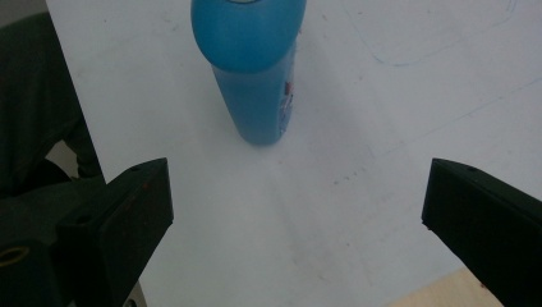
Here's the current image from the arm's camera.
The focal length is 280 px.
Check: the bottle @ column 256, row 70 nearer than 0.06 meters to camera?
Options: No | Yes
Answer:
No
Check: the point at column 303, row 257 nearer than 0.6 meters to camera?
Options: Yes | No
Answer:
Yes
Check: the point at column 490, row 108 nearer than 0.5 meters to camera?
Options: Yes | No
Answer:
Yes
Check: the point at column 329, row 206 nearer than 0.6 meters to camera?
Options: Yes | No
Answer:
Yes
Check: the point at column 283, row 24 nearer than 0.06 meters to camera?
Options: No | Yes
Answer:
No
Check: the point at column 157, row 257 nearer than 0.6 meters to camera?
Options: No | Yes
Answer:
Yes
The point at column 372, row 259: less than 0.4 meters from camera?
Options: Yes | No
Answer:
Yes
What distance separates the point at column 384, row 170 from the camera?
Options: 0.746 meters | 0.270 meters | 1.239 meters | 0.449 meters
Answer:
0.270 meters
